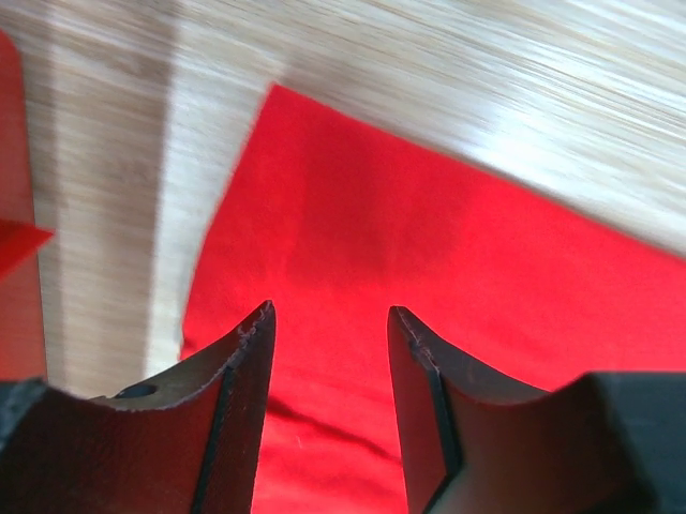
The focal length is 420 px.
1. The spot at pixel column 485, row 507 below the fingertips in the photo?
Yep.
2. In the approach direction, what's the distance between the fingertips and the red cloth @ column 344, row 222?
2.2 centimetres.
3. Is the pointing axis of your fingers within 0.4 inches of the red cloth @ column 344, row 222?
Nope.
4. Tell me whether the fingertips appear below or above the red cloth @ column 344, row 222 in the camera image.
Below.
